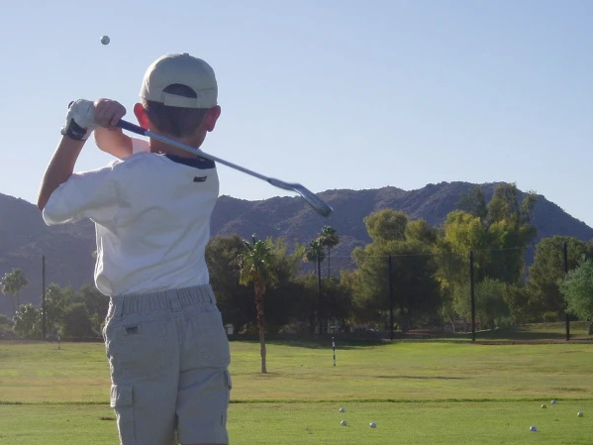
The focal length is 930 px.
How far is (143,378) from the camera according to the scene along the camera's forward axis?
3.87 metres

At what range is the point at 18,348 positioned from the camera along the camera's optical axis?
237ft

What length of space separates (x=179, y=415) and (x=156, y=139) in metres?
1.17

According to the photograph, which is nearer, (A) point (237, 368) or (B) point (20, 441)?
(B) point (20, 441)

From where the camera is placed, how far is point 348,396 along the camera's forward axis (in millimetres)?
24438

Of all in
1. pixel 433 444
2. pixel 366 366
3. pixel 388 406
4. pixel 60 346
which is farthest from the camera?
pixel 60 346

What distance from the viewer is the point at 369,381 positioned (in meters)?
35.7

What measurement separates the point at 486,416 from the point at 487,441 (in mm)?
4727

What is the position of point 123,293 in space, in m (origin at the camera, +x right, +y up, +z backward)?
(-0.75, -0.31, -4.01)

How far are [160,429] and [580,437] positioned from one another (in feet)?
25.8

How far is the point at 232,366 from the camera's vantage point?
178ft

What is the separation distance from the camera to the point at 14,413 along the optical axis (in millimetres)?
16007

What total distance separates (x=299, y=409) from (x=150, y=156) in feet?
48.8

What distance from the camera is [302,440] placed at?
1052 centimetres

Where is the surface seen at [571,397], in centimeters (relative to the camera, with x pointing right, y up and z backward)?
(676, -430, -2287)

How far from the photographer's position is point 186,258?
407cm

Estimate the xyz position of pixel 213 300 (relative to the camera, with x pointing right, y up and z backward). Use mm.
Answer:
(-376, -353, -4186)

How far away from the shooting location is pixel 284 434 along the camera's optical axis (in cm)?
1144

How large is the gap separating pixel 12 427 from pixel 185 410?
937 centimetres

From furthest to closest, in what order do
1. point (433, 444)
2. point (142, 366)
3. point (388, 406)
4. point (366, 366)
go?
point (366, 366) → point (388, 406) → point (433, 444) → point (142, 366)

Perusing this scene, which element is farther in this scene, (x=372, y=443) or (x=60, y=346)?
(x=60, y=346)

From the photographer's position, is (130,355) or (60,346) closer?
(130,355)

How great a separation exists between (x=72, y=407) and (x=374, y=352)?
51.2 metres
